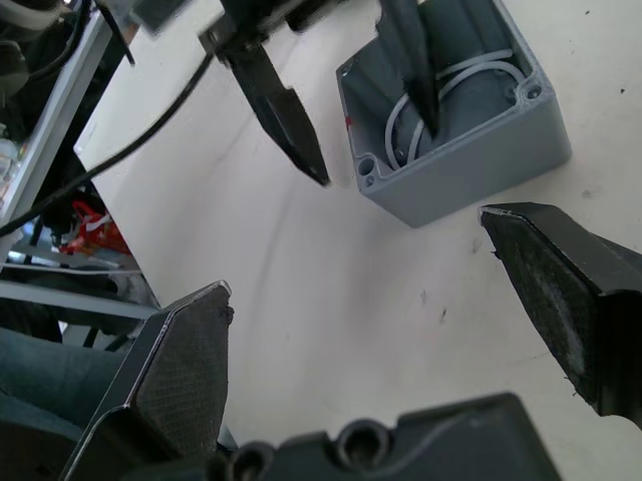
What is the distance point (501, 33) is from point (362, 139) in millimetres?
73

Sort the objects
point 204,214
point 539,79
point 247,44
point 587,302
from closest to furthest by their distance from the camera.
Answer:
point 587,302 < point 539,79 < point 247,44 < point 204,214

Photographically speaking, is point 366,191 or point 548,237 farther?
point 366,191

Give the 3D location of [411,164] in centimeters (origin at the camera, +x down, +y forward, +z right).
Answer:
(-2.8, 15.0, 3.4)

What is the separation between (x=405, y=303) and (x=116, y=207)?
0.935 ft

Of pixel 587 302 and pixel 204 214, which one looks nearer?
pixel 587 302

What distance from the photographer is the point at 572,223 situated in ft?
0.250

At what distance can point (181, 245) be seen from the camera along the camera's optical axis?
27.2 cm

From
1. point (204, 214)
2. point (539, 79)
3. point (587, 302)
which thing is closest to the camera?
point (587, 302)

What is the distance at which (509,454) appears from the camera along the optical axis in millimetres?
41

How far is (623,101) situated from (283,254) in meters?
0.173

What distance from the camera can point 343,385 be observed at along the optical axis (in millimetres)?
171

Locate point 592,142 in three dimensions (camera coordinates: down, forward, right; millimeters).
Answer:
(-40, 162, 113)

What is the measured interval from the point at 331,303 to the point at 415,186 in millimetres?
71

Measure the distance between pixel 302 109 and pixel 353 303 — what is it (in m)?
0.096

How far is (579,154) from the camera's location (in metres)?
0.162

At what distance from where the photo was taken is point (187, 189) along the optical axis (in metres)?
0.299

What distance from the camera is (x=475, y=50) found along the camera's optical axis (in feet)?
0.590

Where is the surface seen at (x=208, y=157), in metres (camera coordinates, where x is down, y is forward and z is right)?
(-0.062, 0.303, -0.089)

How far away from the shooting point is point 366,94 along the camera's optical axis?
0.641 ft

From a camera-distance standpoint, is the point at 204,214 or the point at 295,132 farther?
the point at 204,214

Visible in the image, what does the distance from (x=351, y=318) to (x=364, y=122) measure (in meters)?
0.092

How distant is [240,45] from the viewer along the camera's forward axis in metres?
0.176
